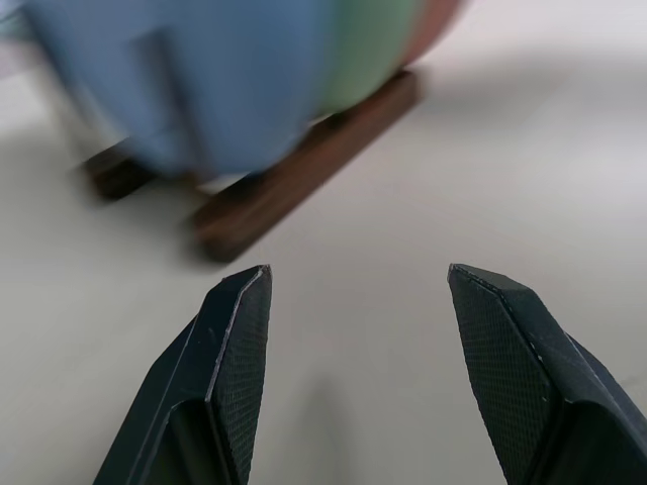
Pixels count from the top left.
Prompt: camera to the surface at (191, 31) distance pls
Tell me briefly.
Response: 4.9 in.

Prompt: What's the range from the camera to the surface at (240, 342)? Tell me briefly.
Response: Roughly 2.9 in.

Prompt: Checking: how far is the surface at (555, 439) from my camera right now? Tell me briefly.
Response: Approximately 2.4 in.

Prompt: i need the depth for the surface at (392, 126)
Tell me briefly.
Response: 10.4 in from the camera.

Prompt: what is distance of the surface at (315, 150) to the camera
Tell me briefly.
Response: Depth: 8.4 in.

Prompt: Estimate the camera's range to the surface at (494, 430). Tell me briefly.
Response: Estimated at 3.1 in.

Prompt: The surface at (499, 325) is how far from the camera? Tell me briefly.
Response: That's 2.9 in.

